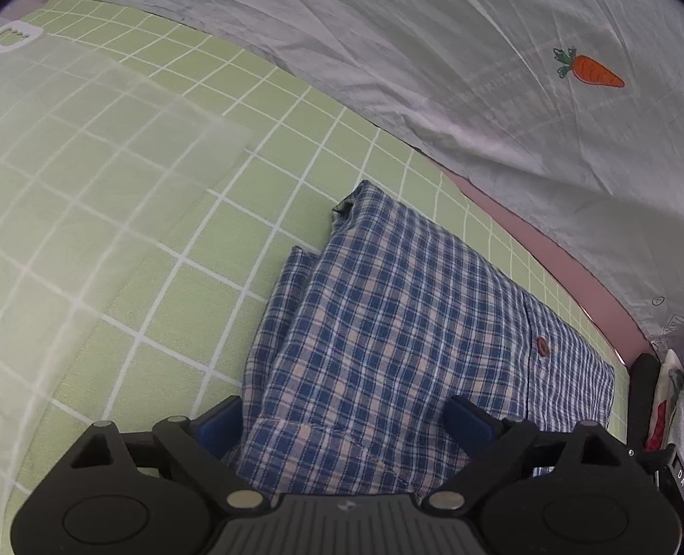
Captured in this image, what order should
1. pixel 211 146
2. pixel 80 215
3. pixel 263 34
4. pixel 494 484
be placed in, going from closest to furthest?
pixel 494 484 < pixel 80 215 < pixel 211 146 < pixel 263 34

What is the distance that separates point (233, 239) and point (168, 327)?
0.062 m

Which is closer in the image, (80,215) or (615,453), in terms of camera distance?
(615,453)

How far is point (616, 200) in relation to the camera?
0.306 metres

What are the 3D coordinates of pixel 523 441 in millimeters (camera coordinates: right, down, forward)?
(50, 44, 76)

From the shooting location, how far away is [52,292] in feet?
0.397

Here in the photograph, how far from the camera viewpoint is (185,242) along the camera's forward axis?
0.553 ft

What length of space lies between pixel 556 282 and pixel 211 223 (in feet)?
1.389

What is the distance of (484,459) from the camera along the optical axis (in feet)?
0.229

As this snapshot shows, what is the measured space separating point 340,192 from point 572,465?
22.0 cm

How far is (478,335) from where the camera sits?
0.631 feet

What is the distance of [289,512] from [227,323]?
4.86 inches

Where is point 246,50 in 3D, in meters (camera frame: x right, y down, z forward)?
(-0.090, -0.220, 0.265)

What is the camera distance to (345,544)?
0.044 m

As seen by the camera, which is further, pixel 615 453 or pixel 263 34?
pixel 263 34

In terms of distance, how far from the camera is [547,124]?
263 millimetres

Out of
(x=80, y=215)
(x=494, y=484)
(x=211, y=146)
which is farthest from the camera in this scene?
(x=211, y=146)

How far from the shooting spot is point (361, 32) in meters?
0.256

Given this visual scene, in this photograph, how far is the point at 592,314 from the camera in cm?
43.6

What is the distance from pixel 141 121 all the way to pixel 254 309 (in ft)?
0.497

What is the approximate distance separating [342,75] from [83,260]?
10.45 inches

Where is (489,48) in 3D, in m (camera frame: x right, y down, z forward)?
(0.126, -0.206, 0.230)

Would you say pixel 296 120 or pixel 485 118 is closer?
pixel 296 120
